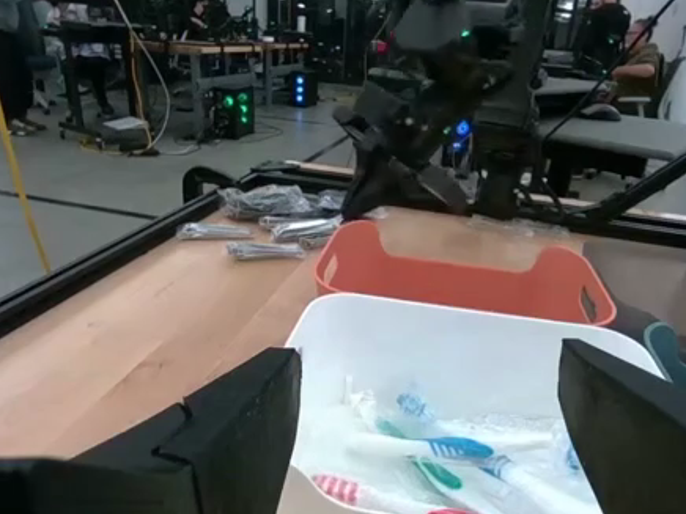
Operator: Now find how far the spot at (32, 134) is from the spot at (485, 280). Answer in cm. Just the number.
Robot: 449.0
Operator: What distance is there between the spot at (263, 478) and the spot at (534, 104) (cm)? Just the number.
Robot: 65.8
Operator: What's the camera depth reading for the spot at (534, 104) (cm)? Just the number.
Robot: 64.0
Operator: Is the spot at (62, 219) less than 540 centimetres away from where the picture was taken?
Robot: Yep.
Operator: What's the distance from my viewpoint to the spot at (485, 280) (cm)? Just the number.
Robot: 45.3
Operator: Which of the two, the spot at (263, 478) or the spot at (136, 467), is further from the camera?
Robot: spot at (263, 478)
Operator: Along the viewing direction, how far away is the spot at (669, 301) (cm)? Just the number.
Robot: 50.3
